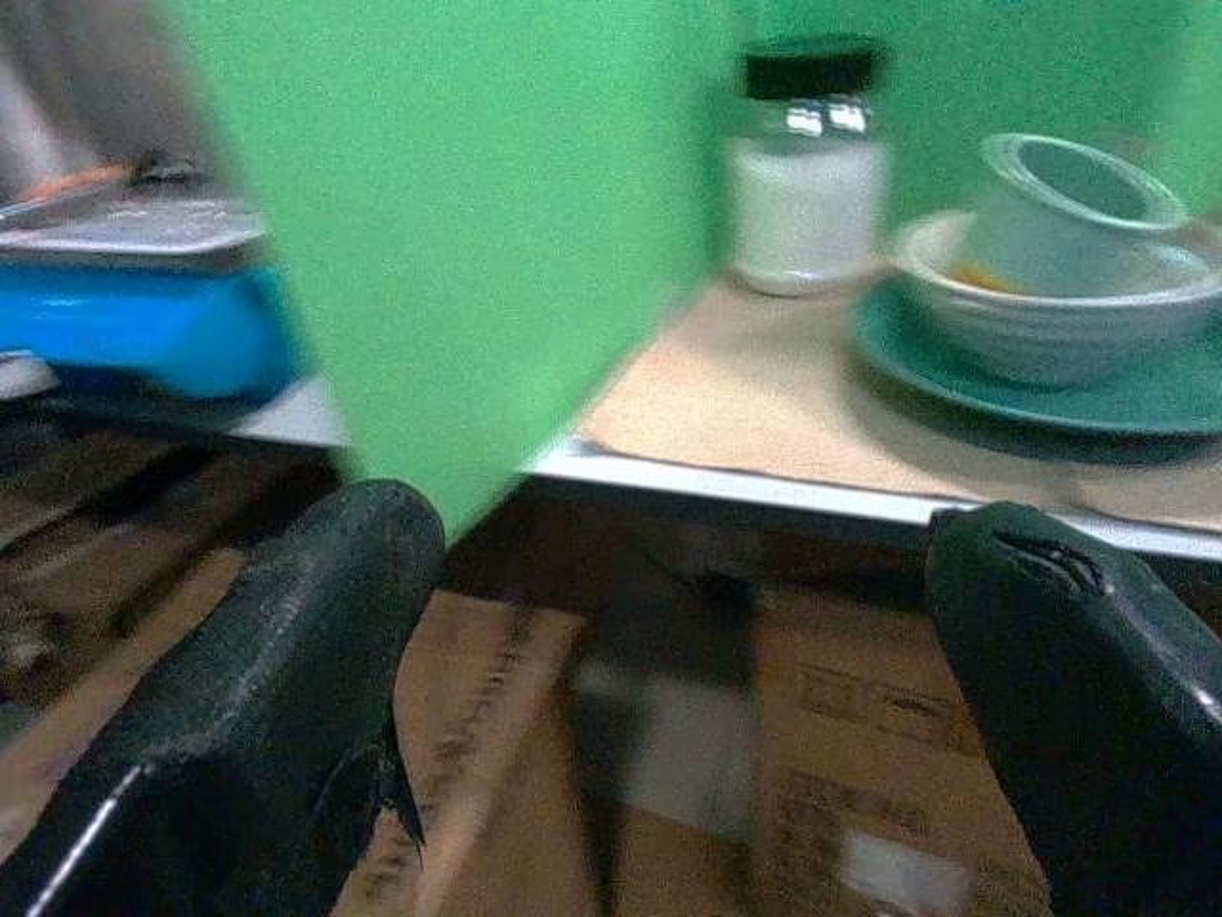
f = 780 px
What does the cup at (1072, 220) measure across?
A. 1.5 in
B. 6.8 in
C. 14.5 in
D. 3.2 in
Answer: D. 3.2 in
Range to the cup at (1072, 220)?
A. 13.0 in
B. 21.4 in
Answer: A. 13.0 in
